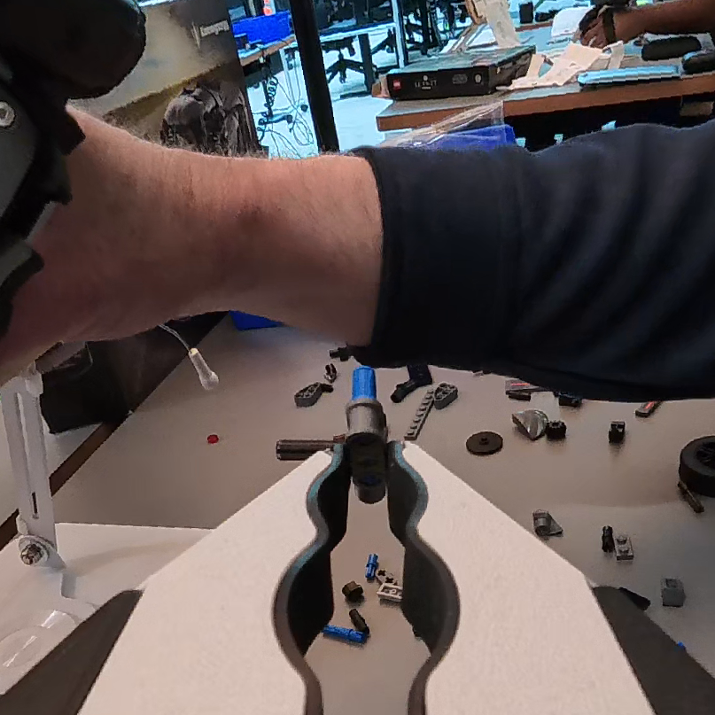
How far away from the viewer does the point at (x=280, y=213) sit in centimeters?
26.9 cm
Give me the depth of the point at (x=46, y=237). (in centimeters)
22.1 cm
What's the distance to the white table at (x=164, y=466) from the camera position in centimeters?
52.1 cm
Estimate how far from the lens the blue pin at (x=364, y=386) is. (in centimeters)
15.9 cm
